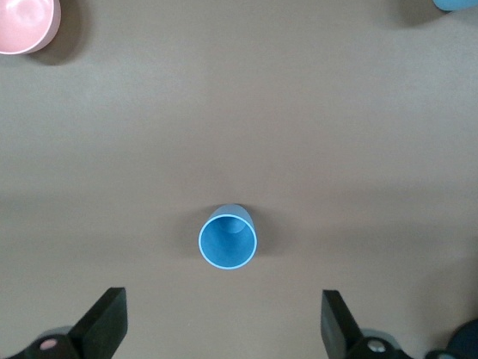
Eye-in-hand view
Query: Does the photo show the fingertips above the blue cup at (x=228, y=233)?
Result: No.
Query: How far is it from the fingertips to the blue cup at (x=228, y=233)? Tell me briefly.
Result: Roughly 0.382 m.
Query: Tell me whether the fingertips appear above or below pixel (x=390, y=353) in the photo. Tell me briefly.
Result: The fingertips appear above pixel (x=390, y=353) in the photo.
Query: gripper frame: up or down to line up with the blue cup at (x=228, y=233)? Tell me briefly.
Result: Move down.
